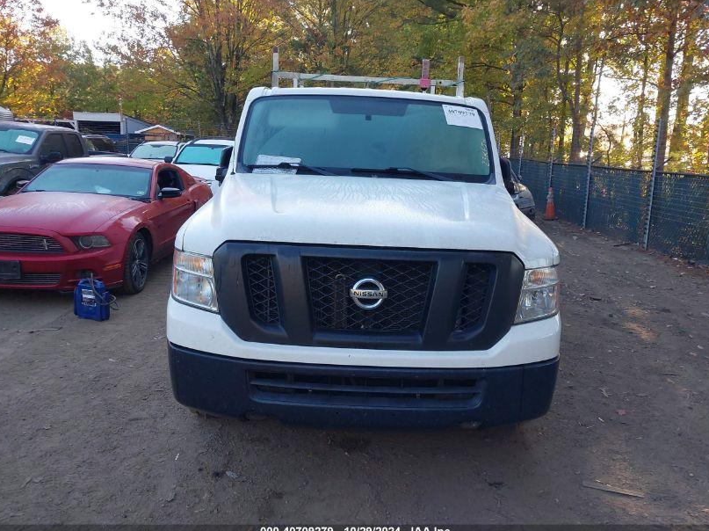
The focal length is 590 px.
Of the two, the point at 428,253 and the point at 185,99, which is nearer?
the point at 428,253

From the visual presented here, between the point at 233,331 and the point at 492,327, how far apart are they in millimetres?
1252

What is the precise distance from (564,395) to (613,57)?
1402cm

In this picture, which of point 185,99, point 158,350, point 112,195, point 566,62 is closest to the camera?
point 158,350

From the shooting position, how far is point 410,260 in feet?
9.18

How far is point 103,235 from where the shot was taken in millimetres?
6170

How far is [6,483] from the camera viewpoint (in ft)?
10.1

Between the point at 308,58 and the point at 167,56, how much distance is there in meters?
6.86

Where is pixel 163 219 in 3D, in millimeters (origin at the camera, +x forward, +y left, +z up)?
(7569, 2418, 585)

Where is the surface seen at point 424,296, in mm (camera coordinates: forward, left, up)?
(2855, -338, -150)

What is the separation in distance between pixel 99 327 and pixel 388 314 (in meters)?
3.77

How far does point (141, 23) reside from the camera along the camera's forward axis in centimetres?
2453

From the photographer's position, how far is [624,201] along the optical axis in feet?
40.4

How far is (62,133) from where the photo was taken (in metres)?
11.6

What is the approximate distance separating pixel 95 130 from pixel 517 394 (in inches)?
1557

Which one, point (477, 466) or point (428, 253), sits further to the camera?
point (477, 466)

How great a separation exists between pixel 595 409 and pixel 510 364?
1.76 m

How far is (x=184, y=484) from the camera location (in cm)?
312

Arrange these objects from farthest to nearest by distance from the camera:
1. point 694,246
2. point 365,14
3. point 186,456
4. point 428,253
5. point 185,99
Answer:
point 185,99 > point 365,14 > point 694,246 > point 186,456 > point 428,253

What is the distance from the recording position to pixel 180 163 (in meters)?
13.6

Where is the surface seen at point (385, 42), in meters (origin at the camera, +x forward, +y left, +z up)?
(23.87, -1.24, 8.96)

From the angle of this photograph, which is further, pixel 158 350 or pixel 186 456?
pixel 158 350

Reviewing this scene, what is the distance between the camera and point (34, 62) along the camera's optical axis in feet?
89.1
